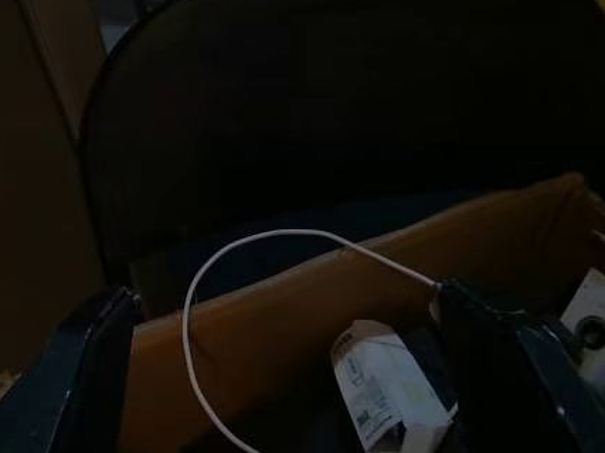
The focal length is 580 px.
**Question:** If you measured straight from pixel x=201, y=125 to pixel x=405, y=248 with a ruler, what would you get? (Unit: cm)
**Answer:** 17.0 cm

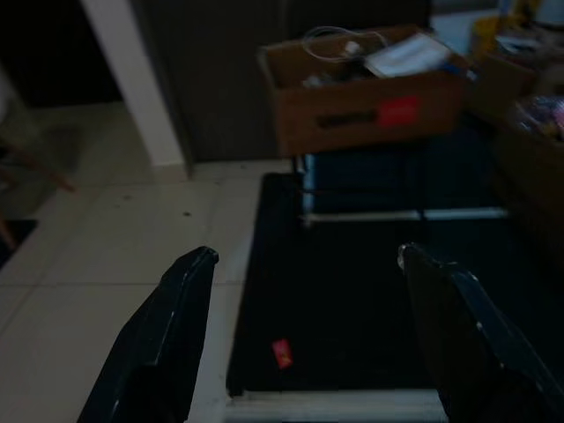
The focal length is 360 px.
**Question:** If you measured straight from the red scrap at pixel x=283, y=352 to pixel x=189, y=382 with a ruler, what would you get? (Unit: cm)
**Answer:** 90.0 cm

